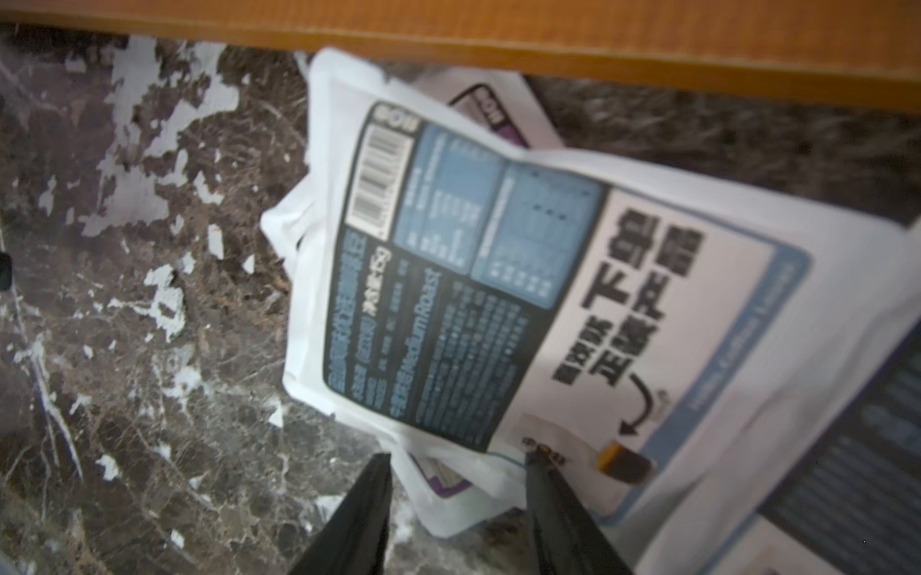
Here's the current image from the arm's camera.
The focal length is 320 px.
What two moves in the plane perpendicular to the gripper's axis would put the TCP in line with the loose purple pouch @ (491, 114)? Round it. Right by 0.01 meters, up by 0.09 meters
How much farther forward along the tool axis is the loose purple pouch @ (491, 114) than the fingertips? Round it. ~0.05 meters
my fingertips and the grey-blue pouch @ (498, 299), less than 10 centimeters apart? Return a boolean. True
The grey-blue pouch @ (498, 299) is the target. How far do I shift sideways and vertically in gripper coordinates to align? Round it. Right by 0.01 meters, up by 0.05 meters
